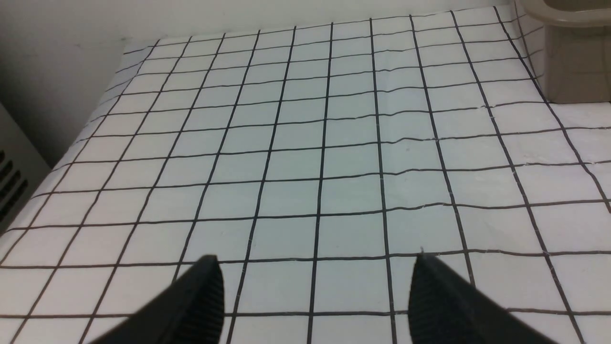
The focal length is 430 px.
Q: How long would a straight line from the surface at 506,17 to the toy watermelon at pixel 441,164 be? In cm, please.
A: I can't answer that: there isn't a toy watermelon in the photo.
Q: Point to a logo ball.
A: I can't see the logo ball here.
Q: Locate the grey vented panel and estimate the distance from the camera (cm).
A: 15,176, 56.2 cm
